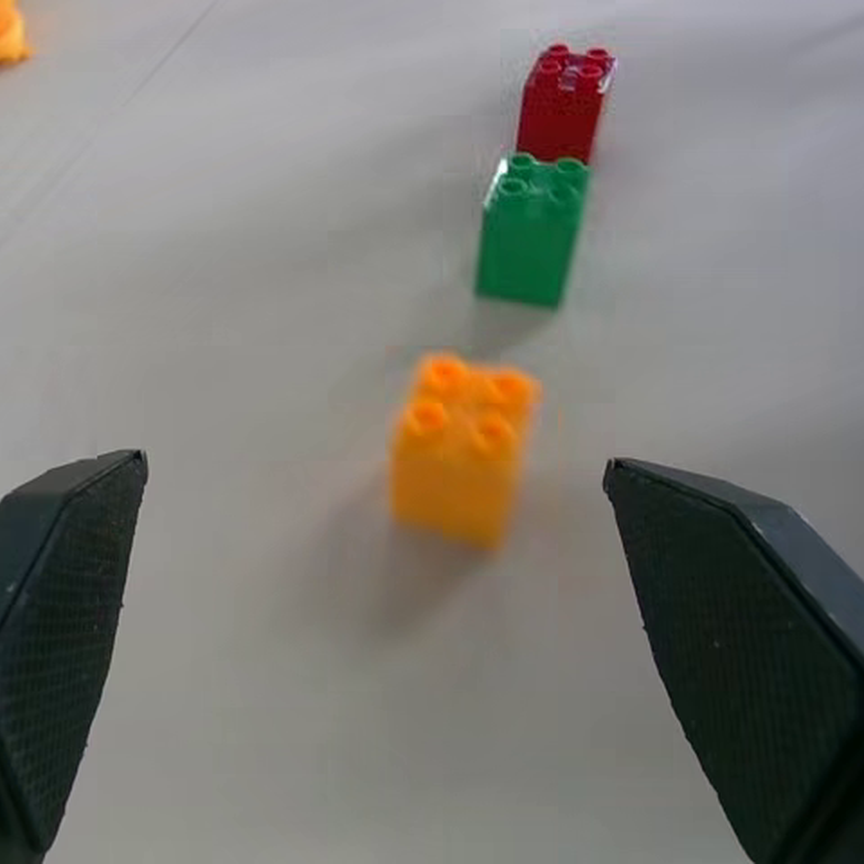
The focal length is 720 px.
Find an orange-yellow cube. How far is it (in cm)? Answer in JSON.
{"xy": [463, 447], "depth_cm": 16.9}
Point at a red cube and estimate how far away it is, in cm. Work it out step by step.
Location: (566, 99)
Edges: (522, 91), (601, 112)
Size in the image = √((601 − 522)² + (112 − 91)²) = 82 px
True size ≈ 2.9 cm
Depth = focal length × true size ÷ size in the image = 720 × 2.9 ÷ 82 = 25.5 cm
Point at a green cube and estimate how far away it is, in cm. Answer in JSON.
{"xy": [531, 224], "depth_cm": 22.2}
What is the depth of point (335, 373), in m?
0.238
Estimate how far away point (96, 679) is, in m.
0.081
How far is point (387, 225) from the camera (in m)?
0.284
